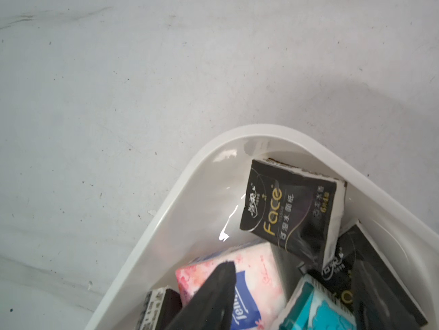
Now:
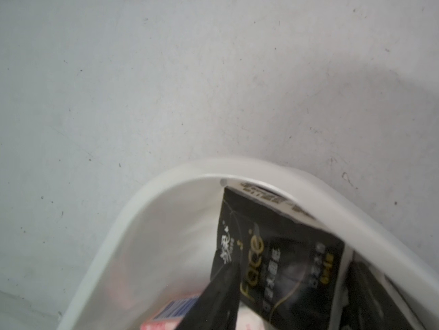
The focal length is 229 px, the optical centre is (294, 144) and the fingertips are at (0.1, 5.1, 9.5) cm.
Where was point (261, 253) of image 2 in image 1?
[279, 199]
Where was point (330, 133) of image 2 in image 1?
[322, 126]
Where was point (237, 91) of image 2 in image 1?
[254, 96]
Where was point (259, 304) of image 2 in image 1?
[278, 235]
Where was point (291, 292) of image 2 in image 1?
[301, 221]
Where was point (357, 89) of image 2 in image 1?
[341, 96]
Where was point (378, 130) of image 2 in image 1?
[355, 124]
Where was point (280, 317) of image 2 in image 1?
[293, 240]
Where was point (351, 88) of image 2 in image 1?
[337, 95]
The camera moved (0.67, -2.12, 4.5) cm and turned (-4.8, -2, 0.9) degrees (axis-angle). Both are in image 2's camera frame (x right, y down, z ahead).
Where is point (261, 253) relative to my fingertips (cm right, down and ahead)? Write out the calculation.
Match in image 1: (279, 199)
Lens distortion: small
With the camera's turn undone = (279, 199) rotated by (4.8, 2, -0.9) degrees = (288, 179)
Shift in y = 179 - 253 = -74 px
Pixels from centre = 179 - 144 = 35 px
Depth = (focal length * move down - pixels from centre * move ahead) / shift = (229 * (-2.12) - 35 * 4.5) / (-74) = (-485.48 - 157.5) / (-74) = -642.98 / (-74) = 8.7 cm
Right of the camera ~ -1.3 cm
Down from the camera ~ 3.8 cm
Offset = (right, down, depth) - fingertips = (-1.3, 3.8, 8.7) - (0.1, 5.1, 9.5) = (-1.4, -1.3, -0.8) cm
Between the fingers? maybe
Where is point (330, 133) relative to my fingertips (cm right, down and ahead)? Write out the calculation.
Match in image 1: (322, 126)
Lens distortion: small
With the camera's turn undone = (322, 126) rotated by (4.8, 2, -0.9) degrees = (330, 106)
Shift in y = 106 - 133 = -27 px
Pixels from centre = 106 - 144 = -38 px
Depth = (focal length * move down - pixels from centre * move ahead) / shift = (229 * (-2.12) - (-38) * 4.5) / (-27) = (-485.48 - (-171)) / (-27) = -314.48 / (-27) = 11.6 cm
Right of the camera = (x - centre x) * depth / focal length = (330 - 294) * 11.6 / 229 = 1.8 cm
Down from the camera = (y - centre y) * depth / focal length = (133 - 144) * 11.6 / 229 = -0.6 cm
Offset = (right, down, depth) - fingertips = (1.8, -0.6, 11.6) - (0.1, 5.1, 9.5) = (1.7, -5.7, 2.1) cm
Between the fingers? no
